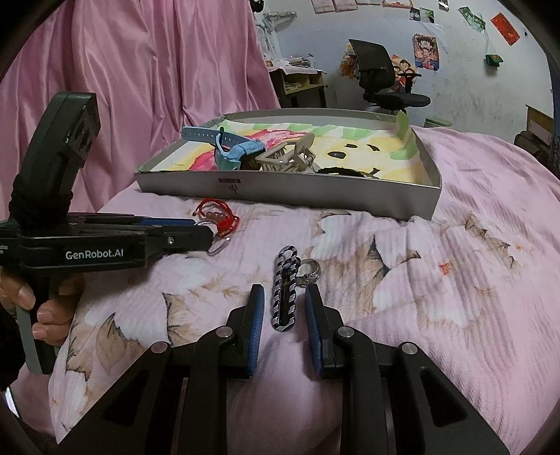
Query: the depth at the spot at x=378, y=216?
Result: 159 millimetres from the camera.
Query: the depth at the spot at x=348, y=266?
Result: 124 millimetres from the camera.
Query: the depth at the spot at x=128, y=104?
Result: 391 millimetres from the camera.
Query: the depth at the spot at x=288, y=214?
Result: 168 millimetres from the camera.
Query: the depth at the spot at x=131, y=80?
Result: 392 millimetres from the camera.
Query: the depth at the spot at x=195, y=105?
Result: 754 millimetres from the camera.
